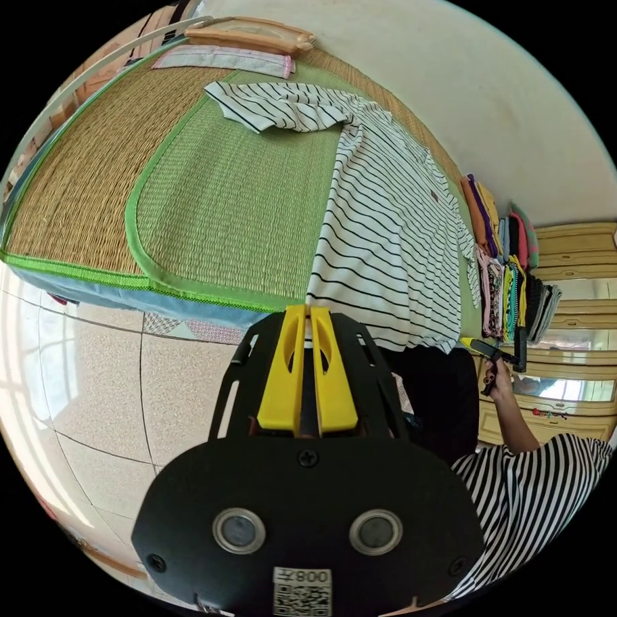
Point (x=222, y=343) appears at a camera distance of 100.8 centimetres.
Point (x=164, y=302) has a depth from the camera of 26.2 centimetres.
The distance between the lens and point (x=170, y=285) is 23.8 centimetres.
From where the picture was taken, point (x=265, y=258) is about 31.6 centimetres away.
Comparing point (x=175, y=281) and point (x=390, y=446), the more distant object is point (x=175, y=281).
